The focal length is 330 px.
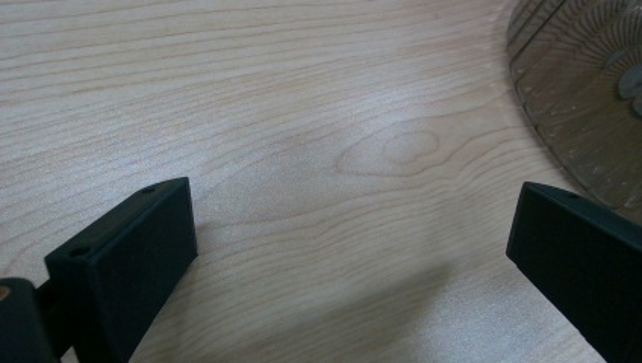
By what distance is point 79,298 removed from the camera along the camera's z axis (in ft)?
0.175

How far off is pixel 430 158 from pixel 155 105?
0.103 metres

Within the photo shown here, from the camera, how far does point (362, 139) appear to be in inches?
4.91

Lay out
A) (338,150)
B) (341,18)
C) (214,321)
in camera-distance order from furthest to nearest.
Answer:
(341,18) → (338,150) → (214,321)

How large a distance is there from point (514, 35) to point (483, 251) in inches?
4.21

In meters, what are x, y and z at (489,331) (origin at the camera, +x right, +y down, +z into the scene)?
(0.054, 0.048, 0.104)

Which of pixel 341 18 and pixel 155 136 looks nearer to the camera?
pixel 155 136

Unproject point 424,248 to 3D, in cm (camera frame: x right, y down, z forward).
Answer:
(3.5, 2.3, 11.1)

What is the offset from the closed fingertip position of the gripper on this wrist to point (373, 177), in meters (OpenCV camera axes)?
(0.009, -0.009, 0.006)

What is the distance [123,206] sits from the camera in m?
0.069

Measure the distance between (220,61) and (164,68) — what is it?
21 millimetres

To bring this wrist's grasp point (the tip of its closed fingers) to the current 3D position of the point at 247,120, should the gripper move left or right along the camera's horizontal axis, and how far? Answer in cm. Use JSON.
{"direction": "left", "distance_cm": 3.6}

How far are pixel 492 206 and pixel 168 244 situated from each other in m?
0.110

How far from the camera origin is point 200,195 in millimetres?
106

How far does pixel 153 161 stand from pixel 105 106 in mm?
28

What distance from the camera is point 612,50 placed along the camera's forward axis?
10.8 cm

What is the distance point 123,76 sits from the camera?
0.389 ft

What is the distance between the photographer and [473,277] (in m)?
0.110

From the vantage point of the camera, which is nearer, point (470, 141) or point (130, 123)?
point (130, 123)

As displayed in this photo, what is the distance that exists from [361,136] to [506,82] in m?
0.080

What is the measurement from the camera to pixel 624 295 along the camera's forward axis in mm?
61

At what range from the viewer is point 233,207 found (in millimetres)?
106

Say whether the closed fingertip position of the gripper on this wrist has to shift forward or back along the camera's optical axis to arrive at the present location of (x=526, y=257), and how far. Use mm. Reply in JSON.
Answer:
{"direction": "back", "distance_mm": 28}

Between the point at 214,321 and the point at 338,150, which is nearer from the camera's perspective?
the point at 214,321

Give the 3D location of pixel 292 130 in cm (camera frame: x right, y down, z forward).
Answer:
(-1.0, -1.9, 12.1)

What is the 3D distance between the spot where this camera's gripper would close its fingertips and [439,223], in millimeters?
33

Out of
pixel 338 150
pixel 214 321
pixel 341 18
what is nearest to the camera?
pixel 214 321
